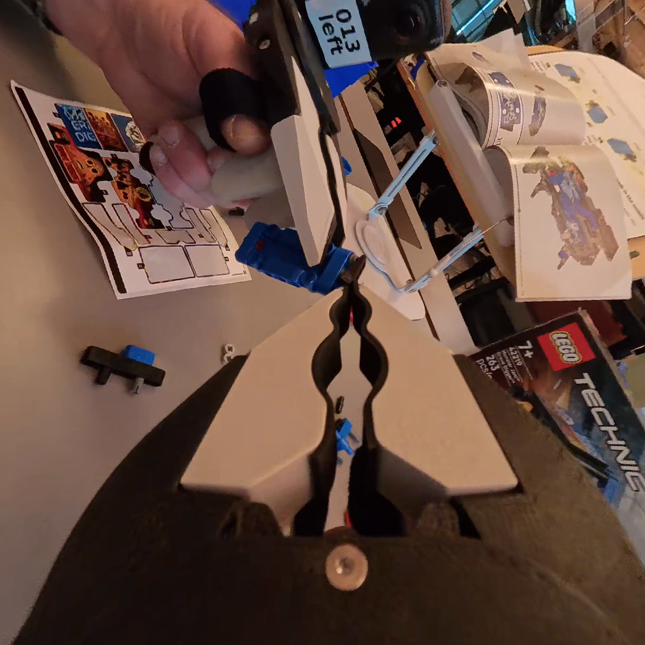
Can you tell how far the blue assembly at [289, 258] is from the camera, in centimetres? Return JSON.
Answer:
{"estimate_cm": 16.6}
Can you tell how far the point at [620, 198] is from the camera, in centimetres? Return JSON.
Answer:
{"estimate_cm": 32.5}
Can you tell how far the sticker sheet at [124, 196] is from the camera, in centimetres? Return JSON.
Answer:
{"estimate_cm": 24.6}
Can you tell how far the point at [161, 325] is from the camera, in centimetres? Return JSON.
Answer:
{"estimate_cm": 22.6}
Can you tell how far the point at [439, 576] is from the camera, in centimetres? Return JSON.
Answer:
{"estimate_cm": 4.7}
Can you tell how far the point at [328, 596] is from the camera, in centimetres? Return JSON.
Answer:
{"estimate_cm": 4.7}
